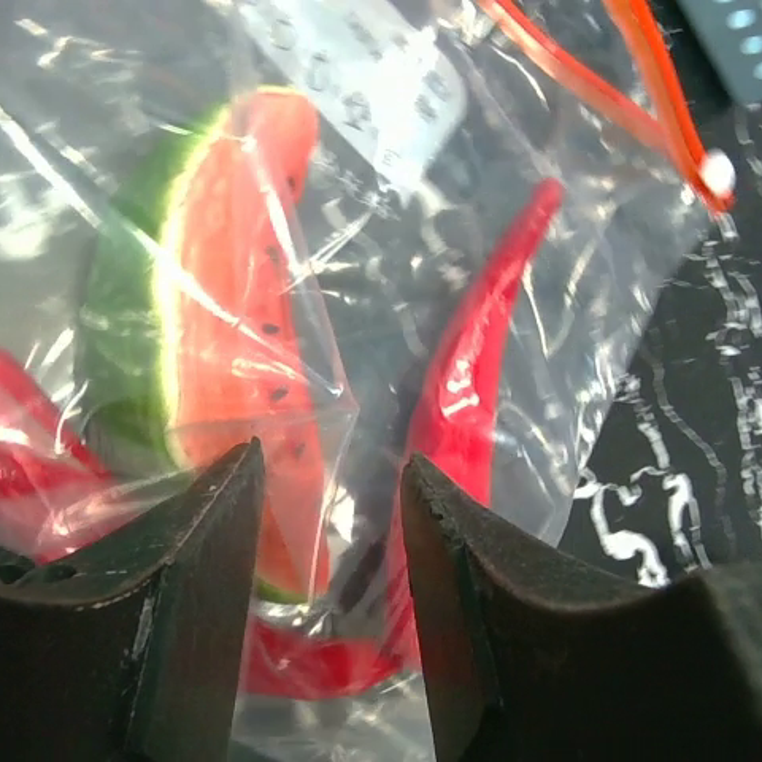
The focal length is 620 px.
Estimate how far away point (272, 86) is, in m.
0.197
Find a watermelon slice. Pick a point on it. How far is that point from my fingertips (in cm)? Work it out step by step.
Where the fingertips would meet: at (327, 464), depth ≈ 14.9 cm
Watermelon slice: at (192, 348), depth ≈ 14.6 cm
Ahead = object depth - fingertip depth = 14.6 - 14.9 = -0.3 cm
Right of the fingertips ≈ -3.1 cm
Down from the fingertips ≈ -2.8 cm
Straight-line distance = √(ahead² + right² + down²) = √((-0.3)² + (-3.1)² + (-2.8)²) = 4.2 cm
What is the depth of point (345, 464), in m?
0.199
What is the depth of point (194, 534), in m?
0.092
